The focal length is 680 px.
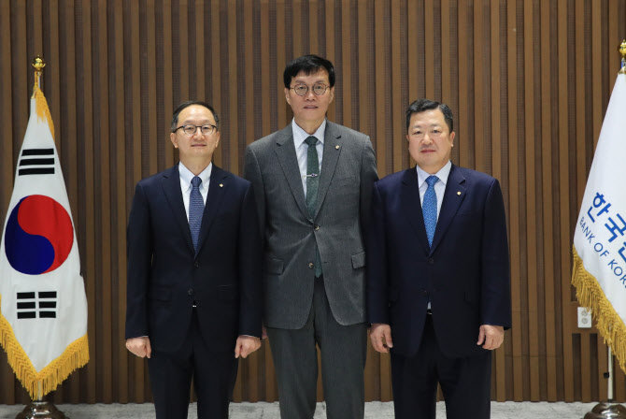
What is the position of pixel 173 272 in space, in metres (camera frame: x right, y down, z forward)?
(-0.50, 0.23, 2.43)

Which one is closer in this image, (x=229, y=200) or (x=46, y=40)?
(x=229, y=200)

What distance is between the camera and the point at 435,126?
246 cm

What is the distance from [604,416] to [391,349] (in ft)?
6.17

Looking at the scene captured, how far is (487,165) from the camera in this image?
4121 millimetres

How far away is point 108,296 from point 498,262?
8.46 feet

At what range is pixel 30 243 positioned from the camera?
364cm

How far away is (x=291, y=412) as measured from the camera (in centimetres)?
257

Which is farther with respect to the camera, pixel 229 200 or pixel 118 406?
pixel 118 406

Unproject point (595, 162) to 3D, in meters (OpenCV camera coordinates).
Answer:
(1.49, -0.25, 3.60)

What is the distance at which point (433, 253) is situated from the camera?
2410mm

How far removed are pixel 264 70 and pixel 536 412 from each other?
2570 mm

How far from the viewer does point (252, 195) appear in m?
2.52

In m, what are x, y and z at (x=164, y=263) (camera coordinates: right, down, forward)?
(-0.53, 0.19, 2.44)

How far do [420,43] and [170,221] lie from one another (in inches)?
90.7

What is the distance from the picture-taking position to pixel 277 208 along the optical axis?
2578 mm

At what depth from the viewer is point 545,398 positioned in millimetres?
4145

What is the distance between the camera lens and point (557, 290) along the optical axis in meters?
4.10

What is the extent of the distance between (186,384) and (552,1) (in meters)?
3.13

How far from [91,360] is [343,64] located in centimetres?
236

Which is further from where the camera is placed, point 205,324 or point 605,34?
point 605,34
